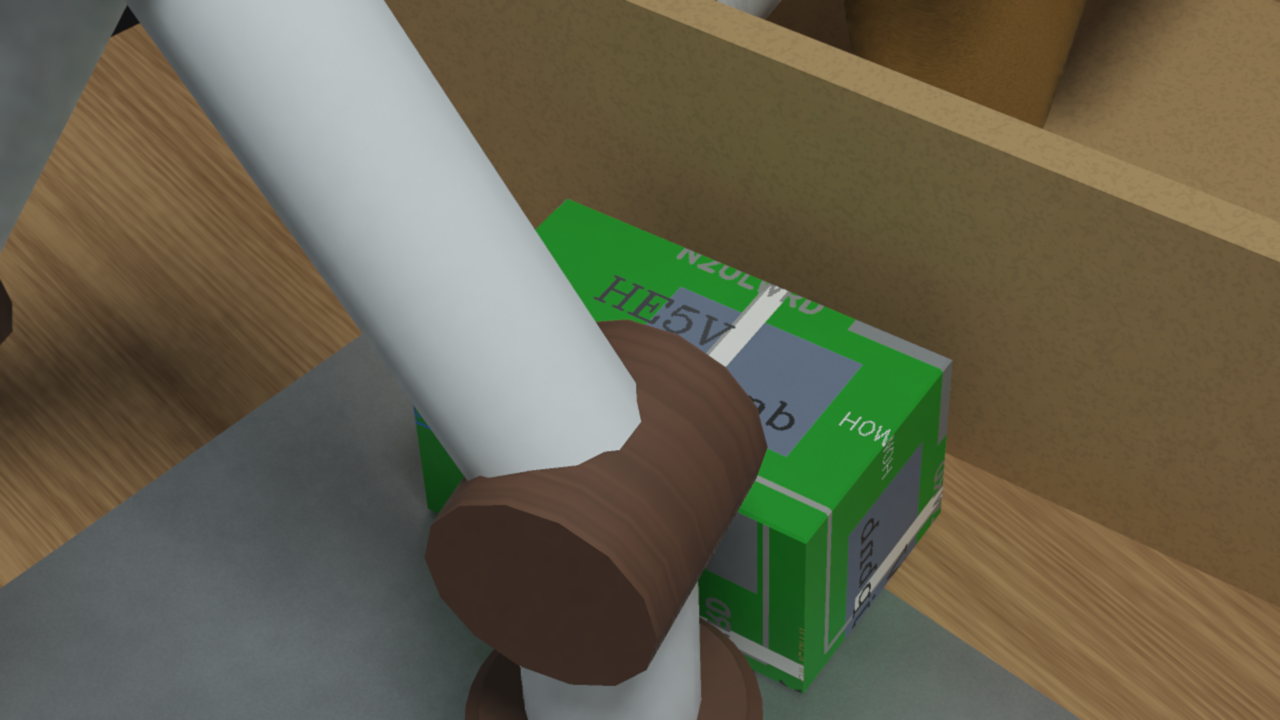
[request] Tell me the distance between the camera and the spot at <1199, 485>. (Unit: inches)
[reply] roughly 26.7 inches
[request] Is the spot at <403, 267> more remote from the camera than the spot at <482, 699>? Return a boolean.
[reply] false
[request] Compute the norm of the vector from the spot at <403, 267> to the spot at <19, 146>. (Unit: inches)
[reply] roughly 4.2 inches
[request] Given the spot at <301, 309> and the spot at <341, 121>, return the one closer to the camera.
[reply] the spot at <341, 121>
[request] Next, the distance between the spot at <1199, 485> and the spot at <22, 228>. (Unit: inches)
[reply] roughly 15.3 inches
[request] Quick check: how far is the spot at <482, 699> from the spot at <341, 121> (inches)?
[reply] roughly 7.3 inches
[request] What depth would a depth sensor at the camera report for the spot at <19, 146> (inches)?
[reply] roughly 22.4 inches
